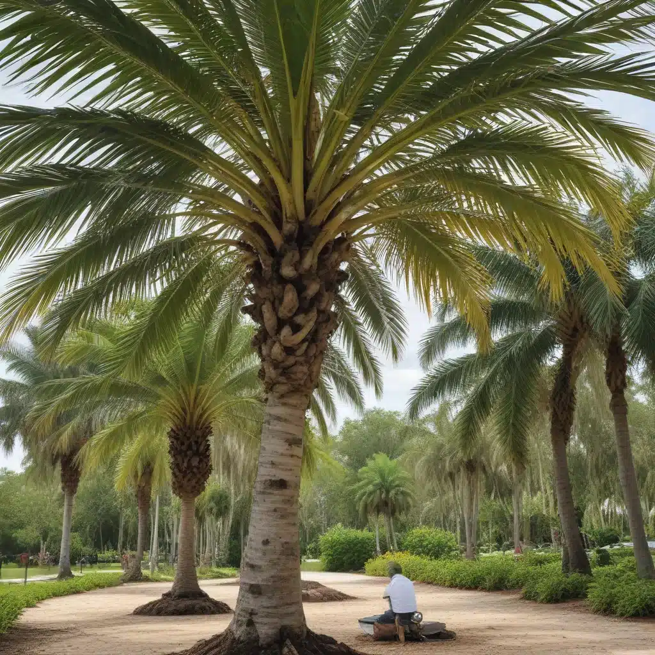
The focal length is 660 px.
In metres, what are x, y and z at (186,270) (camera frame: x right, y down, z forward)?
(-2.09, -0.84, 9.83)

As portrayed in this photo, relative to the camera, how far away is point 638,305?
13172 mm

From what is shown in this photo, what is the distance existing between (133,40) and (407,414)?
47.9 ft

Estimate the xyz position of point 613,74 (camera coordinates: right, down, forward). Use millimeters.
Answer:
(2559, -2267, 5941)

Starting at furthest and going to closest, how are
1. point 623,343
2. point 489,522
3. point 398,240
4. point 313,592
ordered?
point 489,522
point 313,592
point 623,343
point 398,240

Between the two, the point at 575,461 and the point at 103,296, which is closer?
the point at 103,296

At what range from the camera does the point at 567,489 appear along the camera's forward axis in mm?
16625

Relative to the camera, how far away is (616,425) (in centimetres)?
1503

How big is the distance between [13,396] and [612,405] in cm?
2289

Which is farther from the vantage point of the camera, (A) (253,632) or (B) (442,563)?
(B) (442,563)

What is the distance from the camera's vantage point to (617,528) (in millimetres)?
35750

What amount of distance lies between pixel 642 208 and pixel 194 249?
9.52m

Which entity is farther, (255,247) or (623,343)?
(623,343)

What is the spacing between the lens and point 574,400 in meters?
16.9

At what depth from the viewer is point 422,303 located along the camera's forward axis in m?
9.35

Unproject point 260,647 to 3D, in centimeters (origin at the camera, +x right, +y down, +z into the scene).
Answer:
(-65, 308, 640)

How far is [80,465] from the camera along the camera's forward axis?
25250 mm

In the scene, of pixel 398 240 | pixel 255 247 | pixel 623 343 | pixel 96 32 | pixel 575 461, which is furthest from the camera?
pixel 575 461

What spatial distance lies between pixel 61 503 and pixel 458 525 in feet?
95.5

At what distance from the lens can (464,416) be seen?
17125 millimetres

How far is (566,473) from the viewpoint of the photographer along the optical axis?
16.7 m

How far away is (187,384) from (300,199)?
29.3 feet

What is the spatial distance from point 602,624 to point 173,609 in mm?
8473
